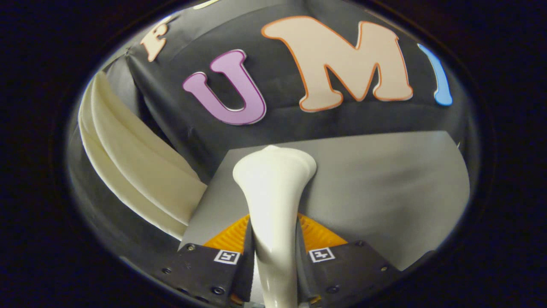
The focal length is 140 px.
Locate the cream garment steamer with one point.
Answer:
(273, 184)

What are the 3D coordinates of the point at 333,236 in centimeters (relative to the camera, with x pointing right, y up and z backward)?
(4.6, -7.5, -8.8)

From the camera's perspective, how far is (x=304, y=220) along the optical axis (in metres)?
0.120

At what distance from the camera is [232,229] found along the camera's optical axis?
10.4 centimetres

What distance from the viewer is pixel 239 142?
571 mm

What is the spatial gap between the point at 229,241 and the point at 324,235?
0.078 m

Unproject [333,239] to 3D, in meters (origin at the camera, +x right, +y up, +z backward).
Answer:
(0.045, -0.076, -0.084)

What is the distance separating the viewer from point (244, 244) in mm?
81

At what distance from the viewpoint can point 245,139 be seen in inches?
21.88

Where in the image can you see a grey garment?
[384, 184]

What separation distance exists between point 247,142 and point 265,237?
50.7 centimetres

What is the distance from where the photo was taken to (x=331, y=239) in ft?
0.278

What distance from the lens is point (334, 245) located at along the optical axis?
0.076 meters

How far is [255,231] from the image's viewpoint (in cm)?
10.3
